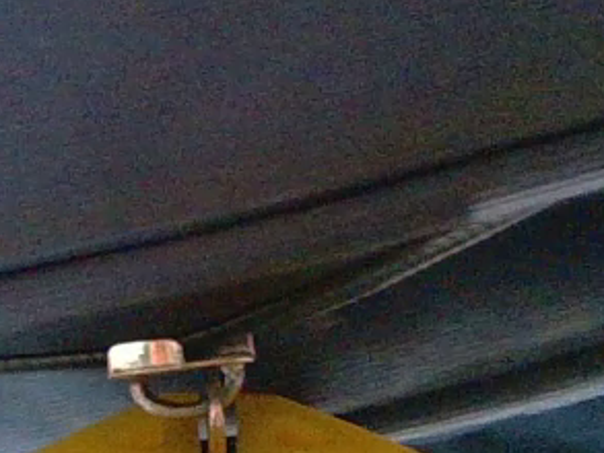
camera-to-bag at x=203, y=50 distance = 75 millimetres.
distance camera to the point at x=281, y=40 = 75 millimetres.
measured depth of the point at x=433, y=50 = 78 millimetres.
camera range to the point at x=1, y=305 = 80 millimetres.
the bag at x=203, y=50 → the point at x=580, y=1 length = 36 millimetres.
direct distance the point at x=205, y=143–the point at x=161, y=355 = 21 millimetres.
the point at x=409, y=68 distance to camera = 78 millimetres.
